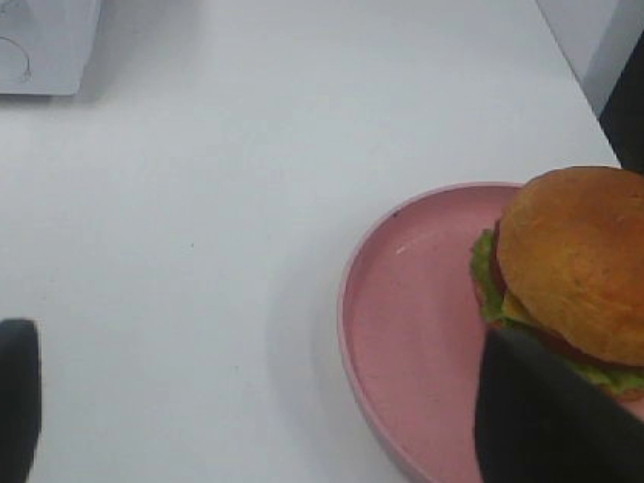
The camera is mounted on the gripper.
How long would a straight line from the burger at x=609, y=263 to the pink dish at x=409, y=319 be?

0.116 m.

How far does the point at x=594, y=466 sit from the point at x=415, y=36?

0.527 m.

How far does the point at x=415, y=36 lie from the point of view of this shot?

0.591 m.

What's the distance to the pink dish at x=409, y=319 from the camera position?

0.414 m.

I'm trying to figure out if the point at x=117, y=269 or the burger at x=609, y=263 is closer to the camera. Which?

The burger at x=609, y=263.

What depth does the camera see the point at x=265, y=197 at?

0.474 m.

